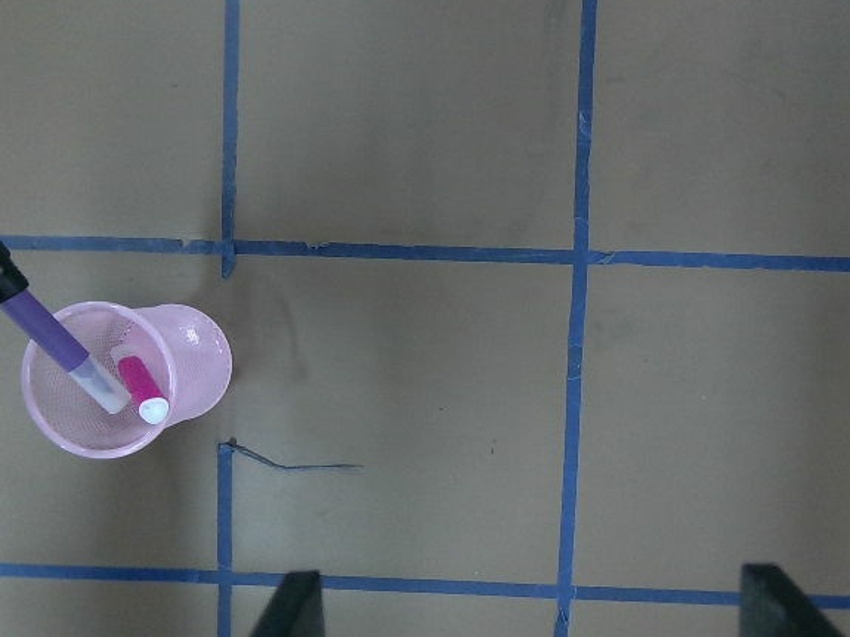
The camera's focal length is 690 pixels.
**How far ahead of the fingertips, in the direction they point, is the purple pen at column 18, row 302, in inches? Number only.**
7.3

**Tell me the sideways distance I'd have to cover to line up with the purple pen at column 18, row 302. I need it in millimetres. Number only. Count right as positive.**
-240

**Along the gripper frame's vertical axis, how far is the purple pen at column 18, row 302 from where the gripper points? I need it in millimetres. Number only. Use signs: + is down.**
-54

